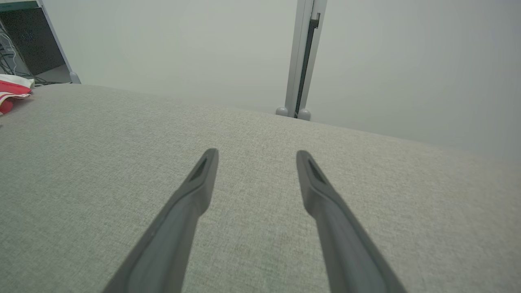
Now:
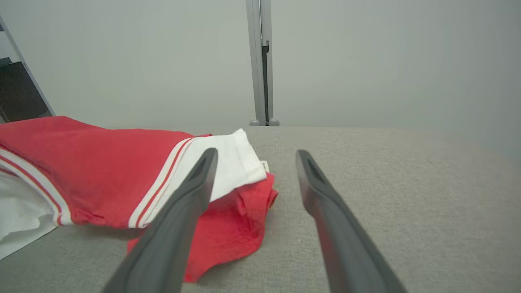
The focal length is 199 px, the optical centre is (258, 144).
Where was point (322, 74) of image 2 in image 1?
[378, 65]
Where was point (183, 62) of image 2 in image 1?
[213, 28]
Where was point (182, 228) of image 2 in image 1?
on the gripper
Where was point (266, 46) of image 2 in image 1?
[316, 20]
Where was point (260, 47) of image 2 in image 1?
[308, 21]
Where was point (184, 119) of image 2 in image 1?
[205, 94]
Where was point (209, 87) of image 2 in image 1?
[238, 62]
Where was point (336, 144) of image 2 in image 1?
[405, 162]
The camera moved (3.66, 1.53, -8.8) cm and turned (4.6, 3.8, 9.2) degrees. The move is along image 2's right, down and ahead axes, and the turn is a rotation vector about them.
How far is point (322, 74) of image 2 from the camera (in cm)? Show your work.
Match in image 1: (378, 65)
Lens distortion: small
Corrected for the turn = (378, 65) rotated by (-4.6, -3.8, -9.2) degrees = (346, 69)
Shift in x = 346 - 322 = 24 px
Pixels from centre = 346 - 258 = 88 px
Depth = (focal length * move right - pixels from centre * move ahead) / shift = (199 * 3.66 - 88 * (-8.8)) / 24 = (728.34 - (-774.4)) / 24 = 1502.74 / 24 = 62.6 cm
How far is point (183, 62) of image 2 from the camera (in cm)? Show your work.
Match in image 1: (213, 28)
Lens distortion: small
Corrected for the turn = (213, 28) rotated by (-4.6, -3.8, -9.2) degrees = (185, 56)
Shift in y = 56 - 62 = -6 px, too small to triangulate
Estimated depth ≈ 66.0 cm
